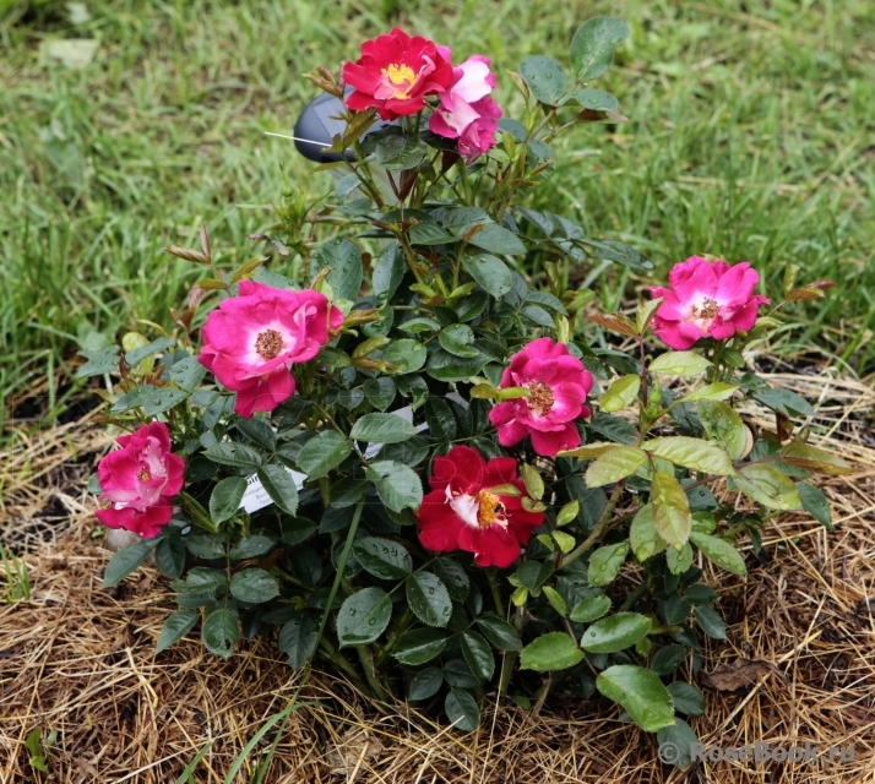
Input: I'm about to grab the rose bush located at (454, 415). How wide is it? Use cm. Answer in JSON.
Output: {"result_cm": 44.9}
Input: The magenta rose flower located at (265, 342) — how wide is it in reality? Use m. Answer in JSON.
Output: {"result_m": 0.071}
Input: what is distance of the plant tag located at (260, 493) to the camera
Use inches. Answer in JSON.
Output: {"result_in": 35.3}
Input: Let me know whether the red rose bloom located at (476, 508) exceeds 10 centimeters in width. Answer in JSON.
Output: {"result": false}
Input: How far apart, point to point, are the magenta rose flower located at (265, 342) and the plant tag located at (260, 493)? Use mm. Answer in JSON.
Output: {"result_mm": 135}
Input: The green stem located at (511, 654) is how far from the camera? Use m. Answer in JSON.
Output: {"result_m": 0.917}
